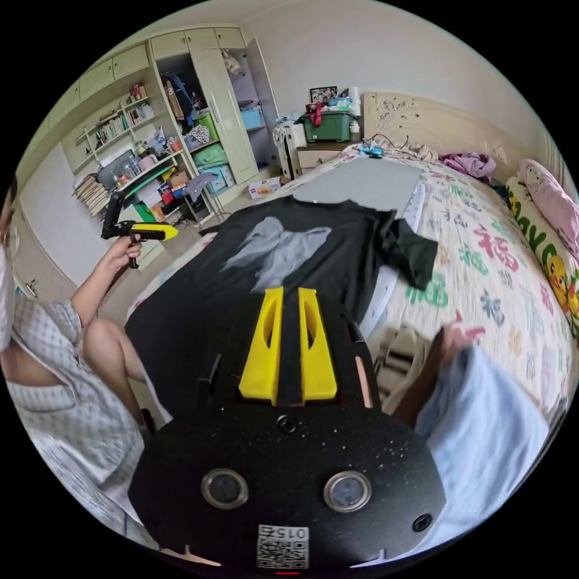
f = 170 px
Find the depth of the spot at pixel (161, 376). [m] Estimated at 0.397 m.
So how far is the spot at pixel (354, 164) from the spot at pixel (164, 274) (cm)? About 161.6 cm.
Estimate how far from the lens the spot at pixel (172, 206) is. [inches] Its depth is about 98.2 in.
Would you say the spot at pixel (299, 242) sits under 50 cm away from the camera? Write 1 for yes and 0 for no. 0
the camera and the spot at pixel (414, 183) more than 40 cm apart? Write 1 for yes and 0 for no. 1
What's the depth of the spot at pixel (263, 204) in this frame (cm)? About 86.5 cm.
